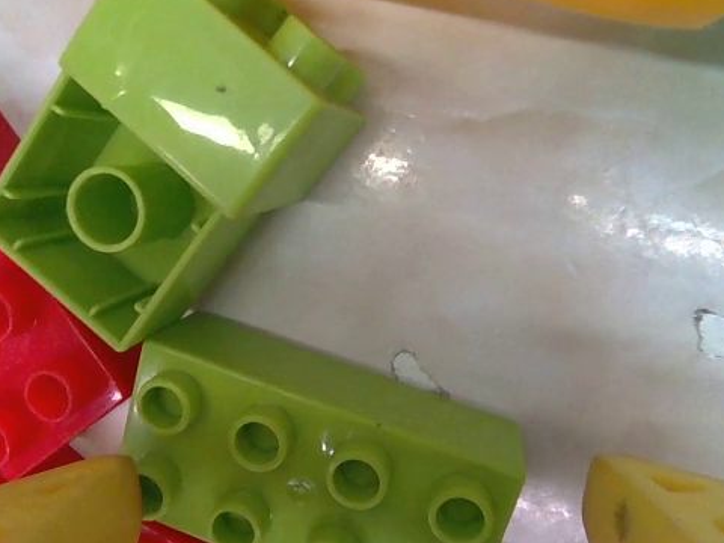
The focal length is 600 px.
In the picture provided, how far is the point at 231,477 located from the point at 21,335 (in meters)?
0.044

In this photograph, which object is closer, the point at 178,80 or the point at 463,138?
the point at 178,80

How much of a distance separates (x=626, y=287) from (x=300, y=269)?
0.184ft

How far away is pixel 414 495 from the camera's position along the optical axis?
9.2cm

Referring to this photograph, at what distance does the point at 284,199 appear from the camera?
0.305ft

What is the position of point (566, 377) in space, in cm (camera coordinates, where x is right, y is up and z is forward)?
(3.5, -1.8, 10.3)

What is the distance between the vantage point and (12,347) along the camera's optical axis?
10.2 cm

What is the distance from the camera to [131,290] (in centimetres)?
9.9

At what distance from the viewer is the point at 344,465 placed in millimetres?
93

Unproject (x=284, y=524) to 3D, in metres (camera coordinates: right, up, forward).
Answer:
(-0.013, -0.041, 0.096)

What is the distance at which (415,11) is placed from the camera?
0.097m

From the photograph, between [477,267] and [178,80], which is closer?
[178,80]

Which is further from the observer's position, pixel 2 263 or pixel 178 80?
pixel 2 263

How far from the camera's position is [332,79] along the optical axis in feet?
0.261

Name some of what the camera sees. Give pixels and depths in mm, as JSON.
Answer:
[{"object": "flat lime brick", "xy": [329, 451], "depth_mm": 93}, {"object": "tipped lime brick", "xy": [178, 134], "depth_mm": 75}]

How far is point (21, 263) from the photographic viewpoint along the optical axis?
0.091 metres

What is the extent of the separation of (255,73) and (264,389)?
4.8 centimetres

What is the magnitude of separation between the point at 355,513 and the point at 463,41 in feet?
0.256
